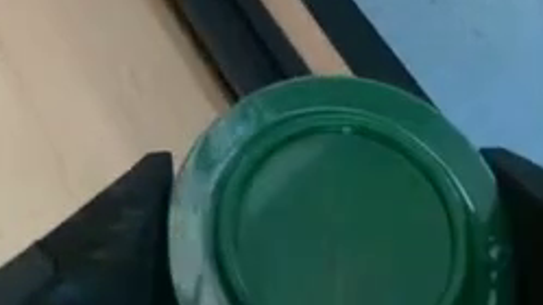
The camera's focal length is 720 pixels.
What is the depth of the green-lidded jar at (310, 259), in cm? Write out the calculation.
True size ≈ 4.0 cm
Edge pixels: (172, 278), (505, 233)
Size in the image = √((505 − 172)² + (278 − 233)²) = 336 px
Depth = focal length × true size / size in the image = 720 × 4.0 / 336 = 8.6 cm
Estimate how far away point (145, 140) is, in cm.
19.6
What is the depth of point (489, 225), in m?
0.085
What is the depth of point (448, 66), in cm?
108.5
